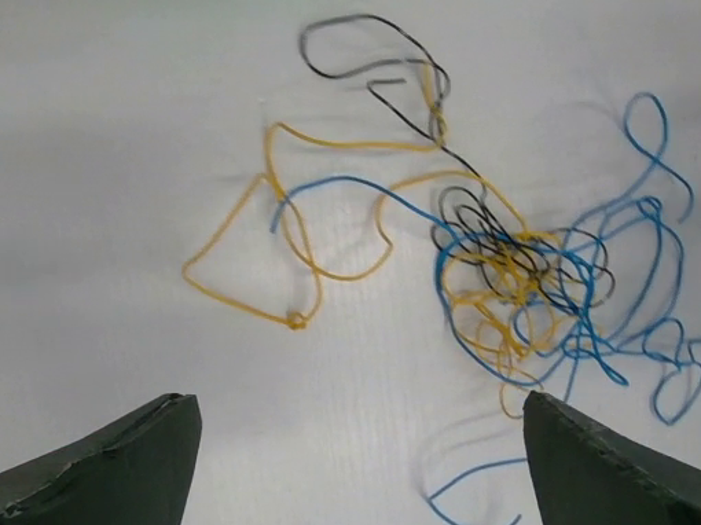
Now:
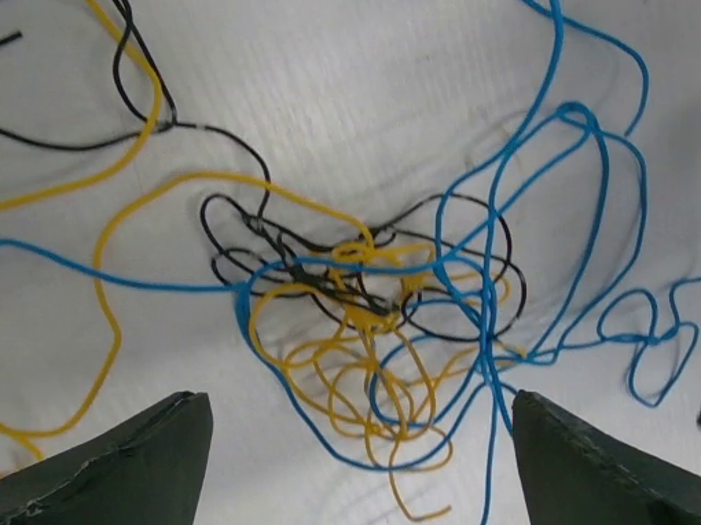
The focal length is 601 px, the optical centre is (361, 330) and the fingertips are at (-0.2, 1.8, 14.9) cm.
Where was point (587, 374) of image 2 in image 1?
[628, 382]
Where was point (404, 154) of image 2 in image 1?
[548, 203]
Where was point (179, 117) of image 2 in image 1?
[446, 146]
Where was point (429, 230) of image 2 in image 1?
[558, 245]
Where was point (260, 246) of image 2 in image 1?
[472, 221]
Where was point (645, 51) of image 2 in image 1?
[694, 185]
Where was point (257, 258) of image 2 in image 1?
[464, 230]
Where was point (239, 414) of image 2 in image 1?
[417, 330]
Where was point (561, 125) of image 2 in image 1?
[637, 210]
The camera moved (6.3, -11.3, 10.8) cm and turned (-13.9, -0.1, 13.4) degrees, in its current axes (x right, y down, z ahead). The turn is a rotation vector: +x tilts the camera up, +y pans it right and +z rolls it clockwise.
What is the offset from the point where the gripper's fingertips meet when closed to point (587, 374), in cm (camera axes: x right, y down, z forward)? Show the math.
In image 1: (628, 382)
Lens distortion: small
With the camera's turn undone = (628, 382) rotated by (13.9, 0.1, -13.4) degrees = (623, 171)
Parallax in y = 171 - 374 = -203 px
Pixels from centre = 171 - 330 = -159 px
Depth = (focal length * move down - pixels from centre * move ahead) / parallax = (601 * (-11.3) - (-159) * 10.8) / (-203) = (-6791.3 - (-1717.2)) / (-203) = -5074.1 / (-203) = 25.0 cm
Right of the camera = (x - centre x) * depth / focal length = (587 - 361) * 25.0 / 601 = 9.4 cm
Down from the camera = (y - centre y) * depth / focal length = (374 - 330) * 25.0 / 601 = 1.8 cm
Offset = (right, down, depth) - fingertips = (9.4, 1.8, 25.0) - (-0.2, 1.8, 14.9) = (9.6, 0.0, 10.1) cm
Would the fingertips close on that exact spot? no
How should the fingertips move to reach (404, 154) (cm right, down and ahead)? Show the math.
In image 1: (548, 203)
Lens distortion: small
With the camera's turn undone = (548, 203) rotated by (13.9, 0.1, -13.4) degrees = (511, -6)
Parallax in y = -6 - 154 = -160 px
Pixels from centre = -6 - 330 = -336 px
Depth = (focal length * move down - pixels from centre * move ahead) / parallax = (601 * (-11.3) - (-336) * 10.8) / (-160) = (-6791.3 - (-3628.8)) / (-160) = -3162.5 / (-160) = 19.8 cm
Right of the camera = (x - centre x) * depth / focal length = (404 - 361) * 19.8 / 601 = 1.4 cm
Down from the camera = (y - centre y) * depth / focal length = (154 - 330) * 19.8 / 601 = -5.8 cm
Offset = (right, down, depth) - fingertips = (1.4, -5.8, 19.8) - (-0.2, 1.8, 14.9) = (1.6, -7.6, 4.9) cm
Would the fingertips close on that exact spot? no
